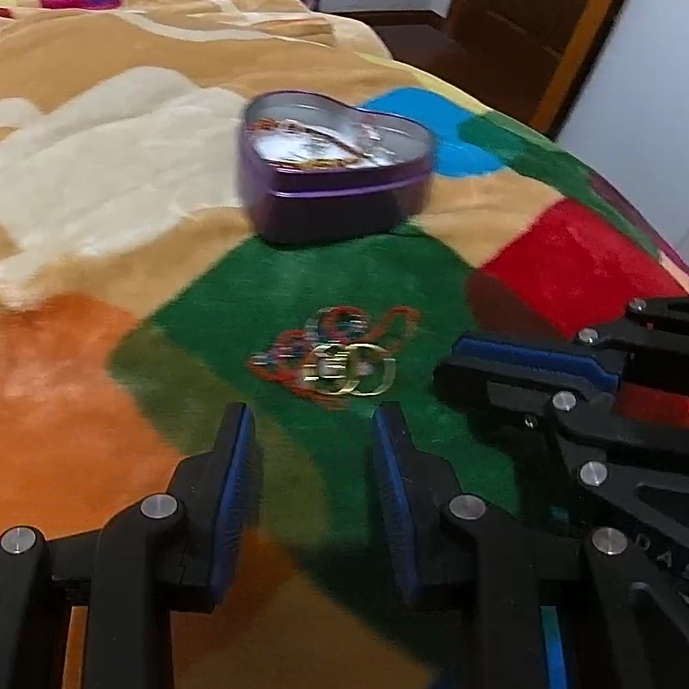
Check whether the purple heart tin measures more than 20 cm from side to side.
No.
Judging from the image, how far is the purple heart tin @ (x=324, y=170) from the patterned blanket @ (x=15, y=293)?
~13.4 cm.
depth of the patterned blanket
~16.2 cm.
